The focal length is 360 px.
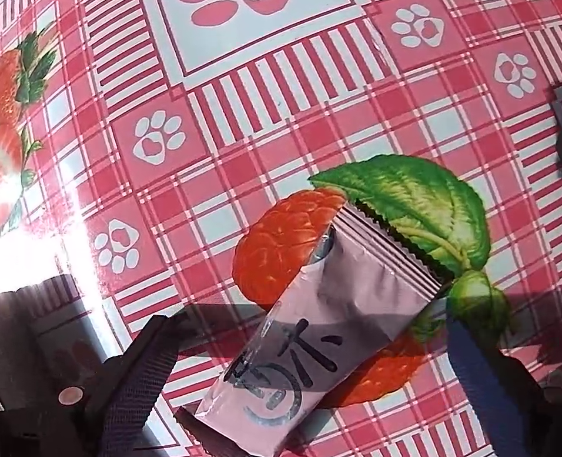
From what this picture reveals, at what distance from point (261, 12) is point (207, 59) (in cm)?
2.5

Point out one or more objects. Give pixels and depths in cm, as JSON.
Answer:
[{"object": "pale lilac snack packet", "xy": [320, 332], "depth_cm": 10.1}, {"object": "table", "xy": [261, 103], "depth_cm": 11.1}]

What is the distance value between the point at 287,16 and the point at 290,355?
110mm

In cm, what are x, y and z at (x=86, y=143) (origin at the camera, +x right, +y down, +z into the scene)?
(-7.3, -3.1, 11.7)

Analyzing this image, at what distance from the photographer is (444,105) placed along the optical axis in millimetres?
105

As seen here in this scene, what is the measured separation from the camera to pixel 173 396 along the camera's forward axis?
118 millimetres

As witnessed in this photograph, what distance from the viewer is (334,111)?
10.9cm

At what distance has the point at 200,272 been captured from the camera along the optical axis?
11.5 cm

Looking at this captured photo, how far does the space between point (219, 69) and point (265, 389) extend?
103 millimetres

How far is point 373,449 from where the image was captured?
0.11 m

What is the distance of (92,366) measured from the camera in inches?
4.81

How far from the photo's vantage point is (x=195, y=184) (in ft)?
0.37

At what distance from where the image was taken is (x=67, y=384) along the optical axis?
0.12 metres

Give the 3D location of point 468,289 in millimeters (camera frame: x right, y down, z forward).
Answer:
(62, 20, 107)

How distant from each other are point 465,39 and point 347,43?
0.142 ft
